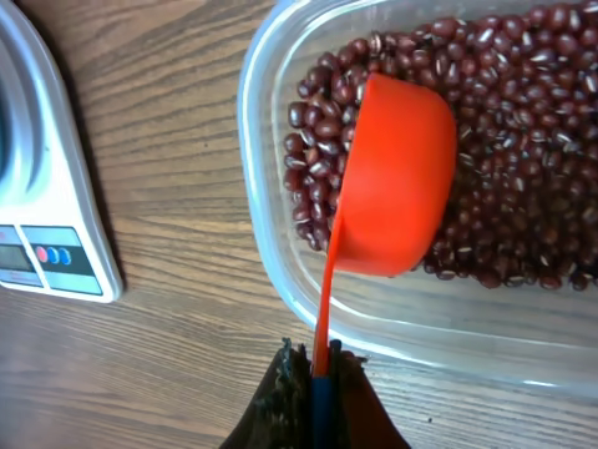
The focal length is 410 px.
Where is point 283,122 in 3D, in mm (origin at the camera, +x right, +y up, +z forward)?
(-5, 33, 133)

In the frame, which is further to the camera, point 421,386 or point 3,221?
point 3,221

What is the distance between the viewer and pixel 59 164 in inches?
10.58

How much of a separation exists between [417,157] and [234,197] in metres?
0.149

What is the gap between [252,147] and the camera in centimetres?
13.0

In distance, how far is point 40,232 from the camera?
0.304m

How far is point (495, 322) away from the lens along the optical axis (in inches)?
7.15

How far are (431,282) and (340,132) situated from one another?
99mm

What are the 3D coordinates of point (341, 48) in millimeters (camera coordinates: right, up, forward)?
(14, 57, 129)

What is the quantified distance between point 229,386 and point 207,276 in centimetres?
8.3

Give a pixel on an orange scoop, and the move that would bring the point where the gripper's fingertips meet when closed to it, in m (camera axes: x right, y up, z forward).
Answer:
(393, 175), offset (0.017, 0.047, 0.007)

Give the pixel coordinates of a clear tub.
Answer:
(259, 231)

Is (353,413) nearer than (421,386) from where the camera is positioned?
Yes

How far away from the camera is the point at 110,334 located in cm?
33.9

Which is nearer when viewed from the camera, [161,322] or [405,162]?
[405,162]

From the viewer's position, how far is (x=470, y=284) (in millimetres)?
182

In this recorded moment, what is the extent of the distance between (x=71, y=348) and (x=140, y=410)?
0.087 m

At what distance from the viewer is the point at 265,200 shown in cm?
13.4

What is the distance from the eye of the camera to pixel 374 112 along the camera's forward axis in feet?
0.340
